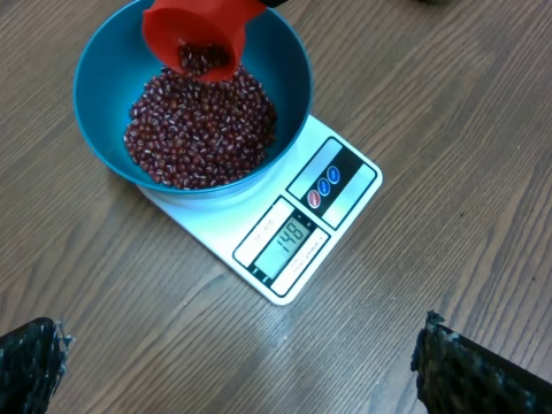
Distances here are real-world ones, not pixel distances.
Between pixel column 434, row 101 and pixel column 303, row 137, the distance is 0.15 m.
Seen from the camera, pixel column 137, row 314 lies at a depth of 0.30 m.
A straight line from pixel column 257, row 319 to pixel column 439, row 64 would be 0.31 m long.
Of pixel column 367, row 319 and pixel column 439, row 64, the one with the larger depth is pixel column 439, row 64.
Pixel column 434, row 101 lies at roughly 0.39 m from the camera.
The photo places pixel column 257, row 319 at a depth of 0.31 m.
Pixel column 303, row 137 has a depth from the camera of 0.34 m.
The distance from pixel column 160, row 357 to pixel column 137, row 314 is 0.04 m.
